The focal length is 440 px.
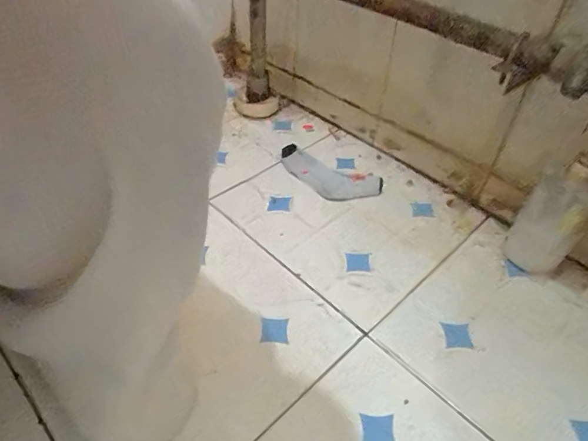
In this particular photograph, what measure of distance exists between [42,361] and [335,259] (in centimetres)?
34.4

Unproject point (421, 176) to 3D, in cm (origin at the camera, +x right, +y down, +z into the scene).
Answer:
(20.5, -7.1, 71.4)

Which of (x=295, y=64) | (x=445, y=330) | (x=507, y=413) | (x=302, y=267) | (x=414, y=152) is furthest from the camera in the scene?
(x=295, y=64)

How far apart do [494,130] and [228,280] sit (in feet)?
1.376

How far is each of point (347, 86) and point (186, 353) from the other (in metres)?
0.513

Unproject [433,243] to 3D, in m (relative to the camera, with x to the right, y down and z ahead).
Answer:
(0.193, 0.032, 0.611)

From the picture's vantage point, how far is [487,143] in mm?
642

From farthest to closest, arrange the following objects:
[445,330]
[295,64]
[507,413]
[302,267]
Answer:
[295,64] > [302,267] > [445,330] > [507,413]

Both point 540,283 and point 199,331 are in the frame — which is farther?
point 540,283

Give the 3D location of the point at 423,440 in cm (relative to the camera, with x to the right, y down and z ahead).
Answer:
(12.1, 20.7, 41.5)

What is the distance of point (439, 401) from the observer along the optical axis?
0.445 metres

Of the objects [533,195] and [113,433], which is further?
[533,195]

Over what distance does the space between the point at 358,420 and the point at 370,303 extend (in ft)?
0.461

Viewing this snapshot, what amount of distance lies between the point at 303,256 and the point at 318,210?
9.4 centimetres

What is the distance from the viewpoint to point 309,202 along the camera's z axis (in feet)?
2.163

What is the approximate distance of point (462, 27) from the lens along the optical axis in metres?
0.466

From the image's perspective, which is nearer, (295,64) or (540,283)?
(540,283)

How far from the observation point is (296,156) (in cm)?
71.2

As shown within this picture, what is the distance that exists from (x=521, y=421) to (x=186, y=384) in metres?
0.330

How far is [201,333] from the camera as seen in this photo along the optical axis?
18.86 inches

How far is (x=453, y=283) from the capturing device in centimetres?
56.4

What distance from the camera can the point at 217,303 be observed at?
0.512 meters

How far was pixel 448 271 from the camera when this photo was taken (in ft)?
1.883
